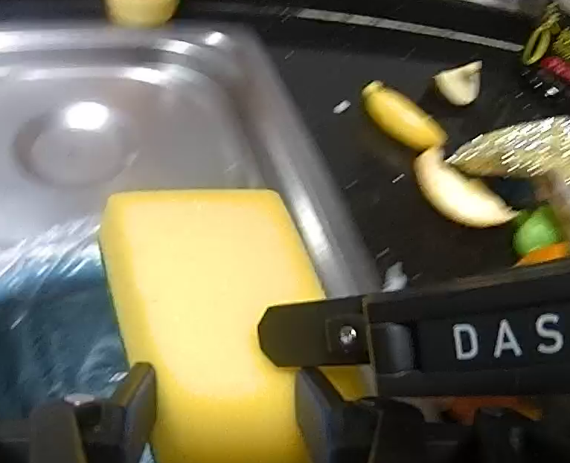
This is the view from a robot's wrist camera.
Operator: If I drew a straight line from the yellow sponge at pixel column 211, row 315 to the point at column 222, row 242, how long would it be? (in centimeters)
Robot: 3.0
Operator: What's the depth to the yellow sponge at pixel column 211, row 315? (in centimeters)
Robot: 17.0
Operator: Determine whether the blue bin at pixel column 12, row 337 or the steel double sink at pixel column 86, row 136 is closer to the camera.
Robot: blue bin
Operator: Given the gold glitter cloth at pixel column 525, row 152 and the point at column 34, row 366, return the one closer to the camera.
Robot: point at column 34, row 366
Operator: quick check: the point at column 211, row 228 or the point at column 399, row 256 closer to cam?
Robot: point at column 211, row 228
